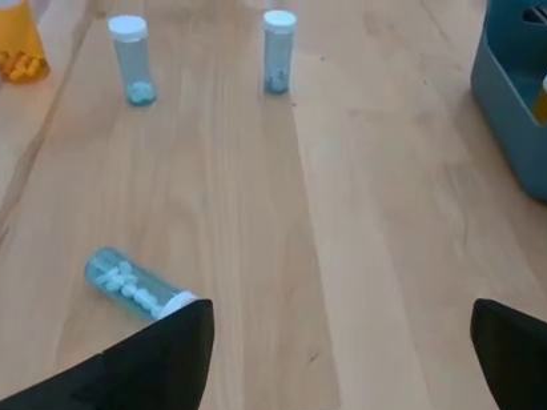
- As the camera sees it, on which side, right or left, is the slim pale-blue medicine bottle @ (128,25) free to be touched without a sideways swipe also catching the orange bottle @ (3,20)?
= right
- Suppose the picture is reflected across a vertical line. Would the slim pale-blue medicine bottle @ (128,25) then sit to the right or left of the orange bottle @ (3,20)?
= left
